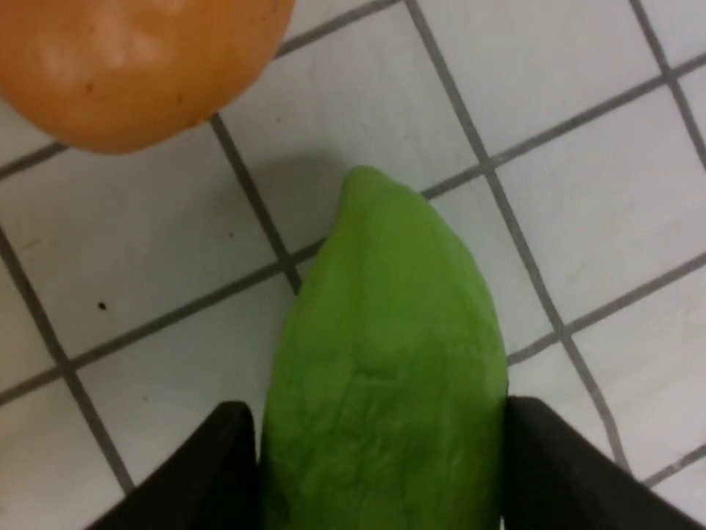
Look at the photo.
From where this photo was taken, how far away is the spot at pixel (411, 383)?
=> 98 mm.
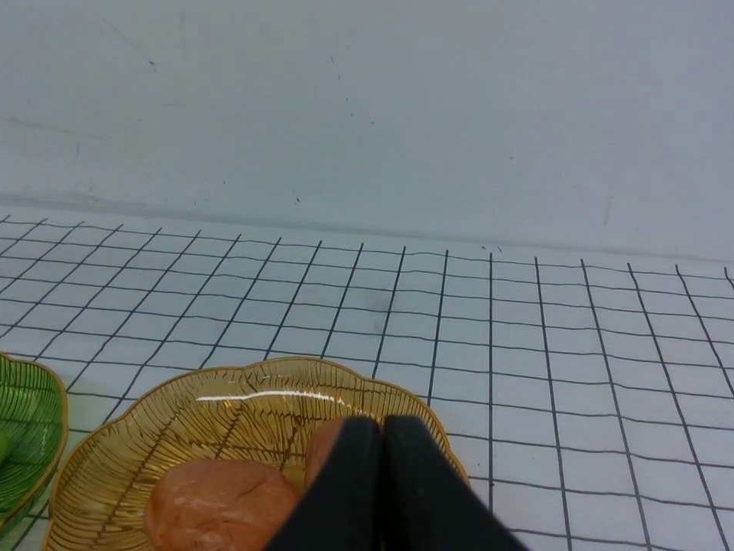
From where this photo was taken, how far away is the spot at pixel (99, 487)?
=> 443 mm.
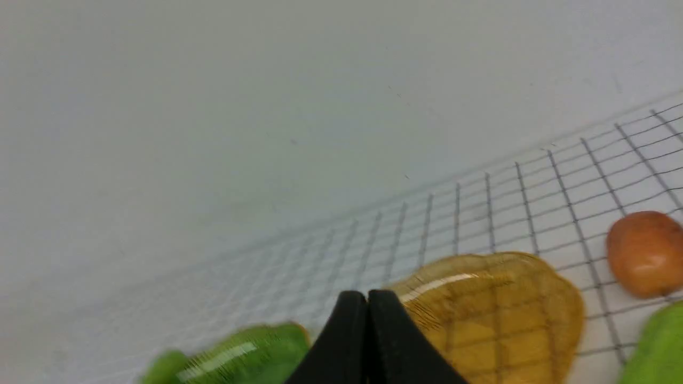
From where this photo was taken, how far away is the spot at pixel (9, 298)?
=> 918 mm.
